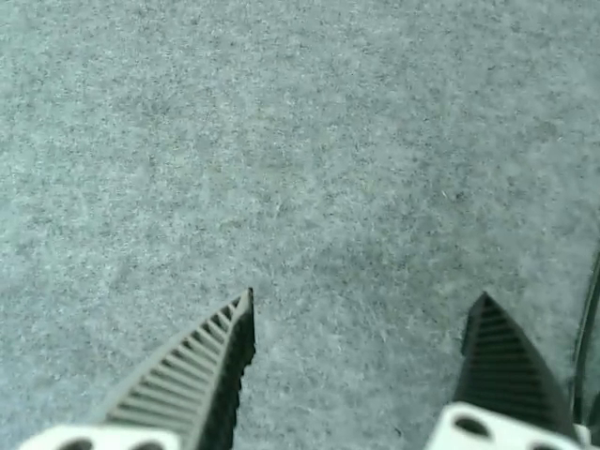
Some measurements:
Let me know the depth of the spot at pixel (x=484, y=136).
24.2 cm
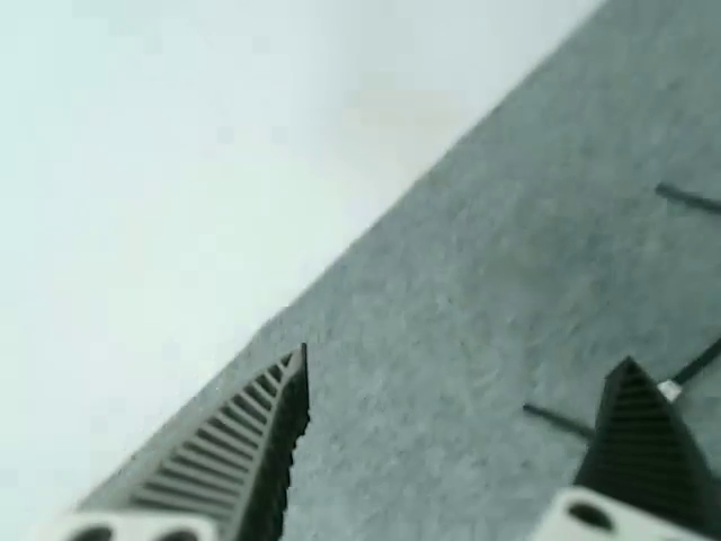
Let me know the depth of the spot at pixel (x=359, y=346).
39.5 cm
